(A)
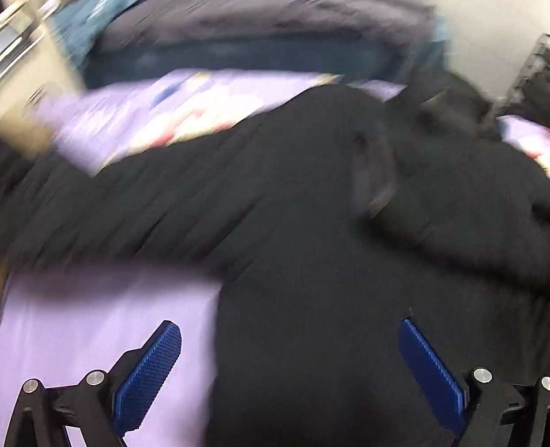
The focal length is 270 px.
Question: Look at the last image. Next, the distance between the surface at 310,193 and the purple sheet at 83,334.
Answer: 249 mm.

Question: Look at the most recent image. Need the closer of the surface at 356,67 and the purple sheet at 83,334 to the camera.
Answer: The purple sheet at 83,334.

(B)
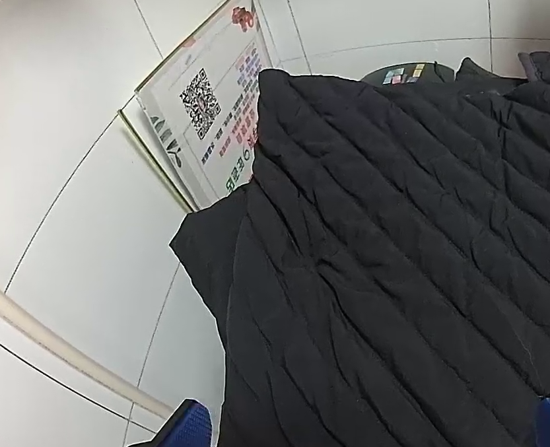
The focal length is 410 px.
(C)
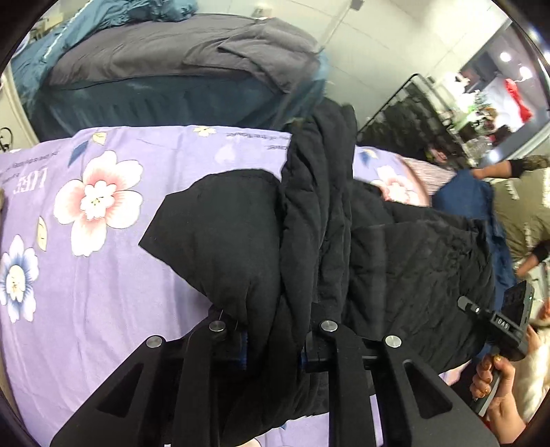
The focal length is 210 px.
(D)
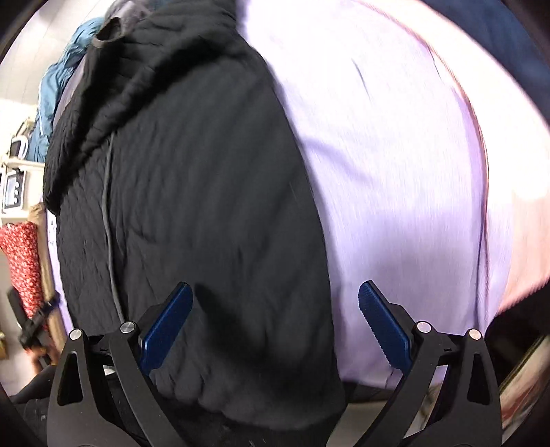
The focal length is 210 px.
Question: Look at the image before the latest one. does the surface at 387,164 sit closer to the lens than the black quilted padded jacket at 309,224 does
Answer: Nope.

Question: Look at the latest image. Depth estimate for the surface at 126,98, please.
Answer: 166 mm.

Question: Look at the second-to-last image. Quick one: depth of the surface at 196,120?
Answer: 601 mm.

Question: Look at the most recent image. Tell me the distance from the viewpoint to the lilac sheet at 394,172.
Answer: 120 mm.

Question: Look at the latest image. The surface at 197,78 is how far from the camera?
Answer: 159 mm.

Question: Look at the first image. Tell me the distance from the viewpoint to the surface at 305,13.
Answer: 502 mm.

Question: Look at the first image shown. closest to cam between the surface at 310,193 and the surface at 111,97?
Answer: The surface at 310,193.

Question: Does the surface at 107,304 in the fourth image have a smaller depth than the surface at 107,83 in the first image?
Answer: Yep.

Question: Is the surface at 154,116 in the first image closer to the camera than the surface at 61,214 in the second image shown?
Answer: Yep.

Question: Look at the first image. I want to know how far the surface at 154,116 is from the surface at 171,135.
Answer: 58 mm.

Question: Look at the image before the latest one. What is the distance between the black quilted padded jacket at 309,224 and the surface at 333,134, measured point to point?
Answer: 71 mm.

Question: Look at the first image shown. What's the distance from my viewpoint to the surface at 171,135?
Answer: 304 mm.

